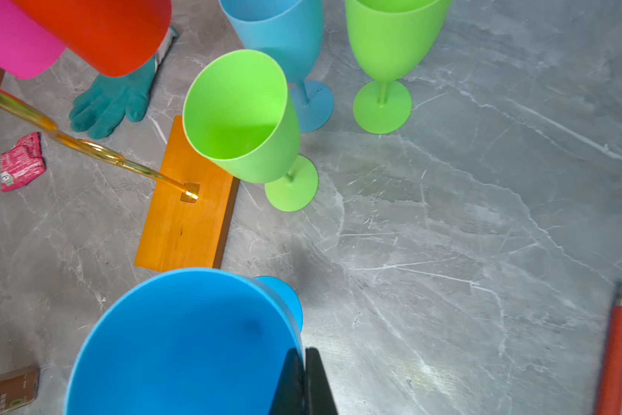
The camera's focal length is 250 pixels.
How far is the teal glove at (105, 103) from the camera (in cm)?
43.1
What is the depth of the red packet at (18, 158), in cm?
43.0
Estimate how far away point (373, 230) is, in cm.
30.8
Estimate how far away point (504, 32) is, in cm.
31.9
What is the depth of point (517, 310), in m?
0.261
